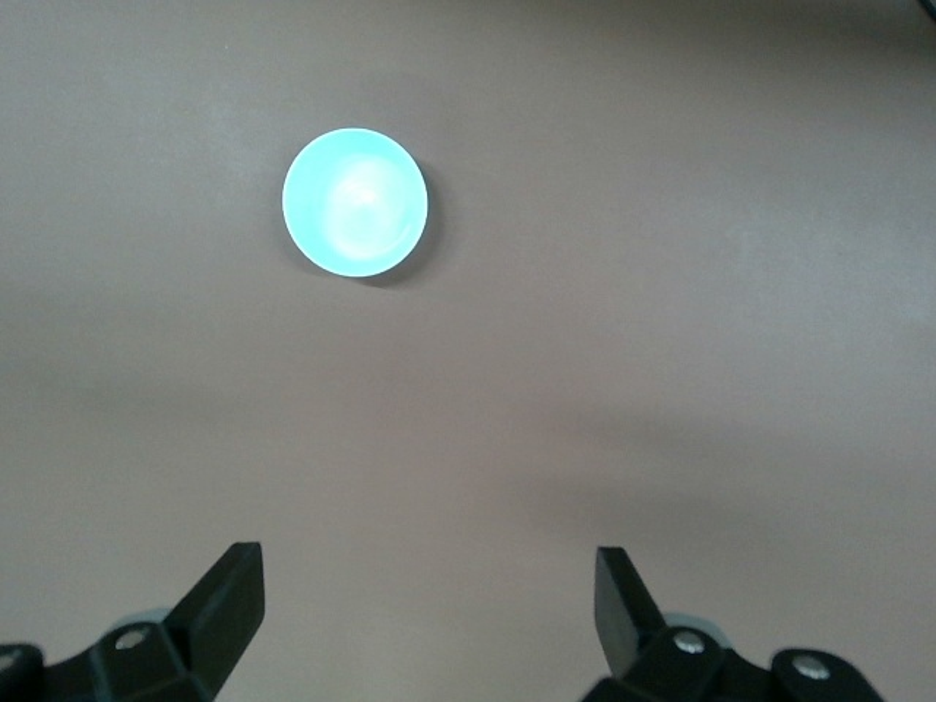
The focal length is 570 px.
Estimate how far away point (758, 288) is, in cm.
52.0
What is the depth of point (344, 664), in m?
0.58
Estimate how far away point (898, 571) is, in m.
0.56
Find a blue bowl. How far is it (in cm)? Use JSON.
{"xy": [356, 201], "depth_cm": 50.1}
